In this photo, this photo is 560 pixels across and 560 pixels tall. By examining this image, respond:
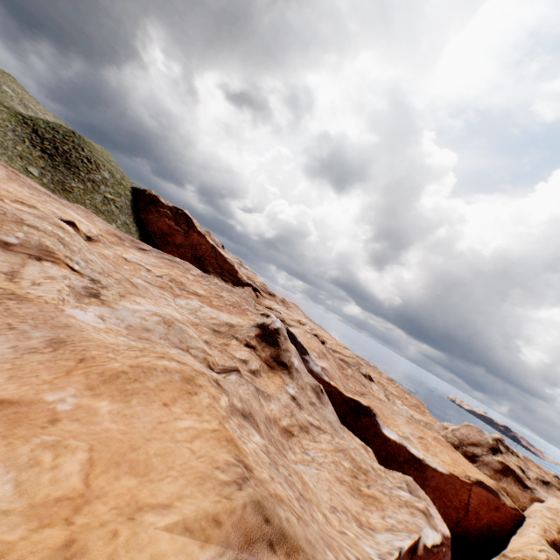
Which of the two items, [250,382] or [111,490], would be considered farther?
[250,382]

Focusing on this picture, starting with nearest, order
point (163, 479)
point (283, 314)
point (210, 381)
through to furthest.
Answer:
point (163, 479), point (210, 381), point (283, 314)

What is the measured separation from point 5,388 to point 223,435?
15.5 feet

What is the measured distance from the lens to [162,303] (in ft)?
63.7

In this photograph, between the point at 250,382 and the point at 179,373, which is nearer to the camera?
the point at 179,373

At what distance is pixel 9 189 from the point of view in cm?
2195

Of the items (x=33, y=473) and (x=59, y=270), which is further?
(x=59, y=270)

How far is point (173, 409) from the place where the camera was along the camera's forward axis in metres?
7.30

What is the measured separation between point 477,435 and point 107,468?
170 feet

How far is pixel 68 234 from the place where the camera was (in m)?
15.4

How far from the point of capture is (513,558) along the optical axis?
66.7 ft

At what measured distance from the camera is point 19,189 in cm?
2384

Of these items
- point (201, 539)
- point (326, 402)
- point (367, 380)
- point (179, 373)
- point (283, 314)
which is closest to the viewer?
point (201, 539)

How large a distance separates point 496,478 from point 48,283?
50582 mm

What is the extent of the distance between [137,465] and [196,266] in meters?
42.8

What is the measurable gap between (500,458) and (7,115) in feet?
263

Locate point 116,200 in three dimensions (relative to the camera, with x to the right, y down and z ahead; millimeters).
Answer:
(-24332, -11807, 41750)

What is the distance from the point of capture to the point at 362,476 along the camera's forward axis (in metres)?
13.5

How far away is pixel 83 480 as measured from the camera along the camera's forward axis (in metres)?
4.72

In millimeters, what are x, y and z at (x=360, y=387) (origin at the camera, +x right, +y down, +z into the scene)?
(10258, 13733, 35875)

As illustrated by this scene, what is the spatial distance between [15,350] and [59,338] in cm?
118

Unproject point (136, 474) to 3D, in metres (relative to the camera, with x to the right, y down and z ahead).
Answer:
(-2.63, 3.58, 5.14)

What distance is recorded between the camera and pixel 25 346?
752cm
